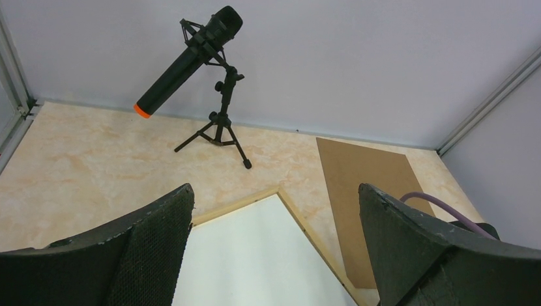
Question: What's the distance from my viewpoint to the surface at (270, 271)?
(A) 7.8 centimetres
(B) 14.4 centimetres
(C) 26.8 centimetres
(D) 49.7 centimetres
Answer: D

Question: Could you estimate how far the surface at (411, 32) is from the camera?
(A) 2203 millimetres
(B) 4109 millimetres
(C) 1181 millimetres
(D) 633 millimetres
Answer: D

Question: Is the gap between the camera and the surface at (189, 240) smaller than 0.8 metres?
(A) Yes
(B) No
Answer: A

